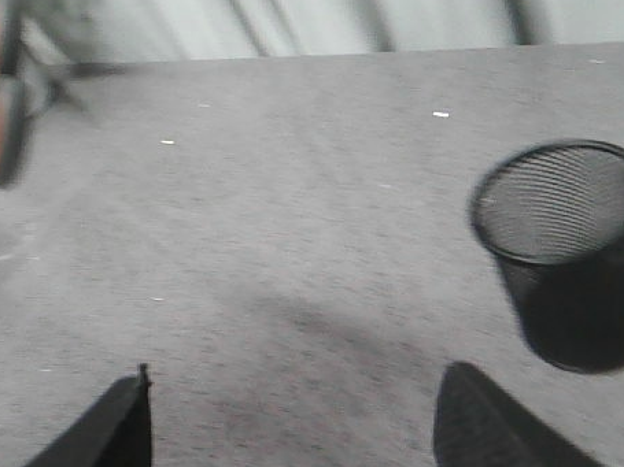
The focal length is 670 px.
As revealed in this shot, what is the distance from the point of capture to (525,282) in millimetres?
343

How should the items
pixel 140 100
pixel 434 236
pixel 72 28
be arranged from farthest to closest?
pixel 72 28
pixel 140 100
pixel 434 236

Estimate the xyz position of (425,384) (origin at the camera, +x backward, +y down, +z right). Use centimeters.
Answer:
(-41.2, 9.2, 6.9)

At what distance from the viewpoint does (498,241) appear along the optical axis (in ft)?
1.14

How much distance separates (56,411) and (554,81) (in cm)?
49.2

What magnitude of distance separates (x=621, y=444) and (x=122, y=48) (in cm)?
95.1

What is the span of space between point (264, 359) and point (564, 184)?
23.4cm

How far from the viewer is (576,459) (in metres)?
0.08

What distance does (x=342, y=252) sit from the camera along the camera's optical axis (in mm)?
529

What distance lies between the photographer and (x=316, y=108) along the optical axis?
0.71 meters

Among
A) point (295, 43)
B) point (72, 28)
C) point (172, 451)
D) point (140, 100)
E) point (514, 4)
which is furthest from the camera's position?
point (72, 28)

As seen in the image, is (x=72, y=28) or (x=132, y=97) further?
(x=72, y=28)

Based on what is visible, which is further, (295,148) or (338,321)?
(295,148)

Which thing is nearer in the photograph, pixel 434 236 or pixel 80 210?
pixel 434 236

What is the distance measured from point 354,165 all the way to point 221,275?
0.16m

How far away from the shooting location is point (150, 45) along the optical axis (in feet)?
3.35

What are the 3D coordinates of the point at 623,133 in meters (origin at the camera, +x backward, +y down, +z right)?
(-0.497, -0.072, 0.225)

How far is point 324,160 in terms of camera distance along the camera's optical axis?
2.077 ft

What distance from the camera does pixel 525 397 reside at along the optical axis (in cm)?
37.9

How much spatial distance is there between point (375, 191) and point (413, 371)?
7.52 inches

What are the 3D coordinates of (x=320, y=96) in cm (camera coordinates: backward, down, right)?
(-72.4, -14.8, 0.9)

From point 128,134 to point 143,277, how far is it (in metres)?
0.31

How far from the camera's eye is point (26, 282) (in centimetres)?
70.4
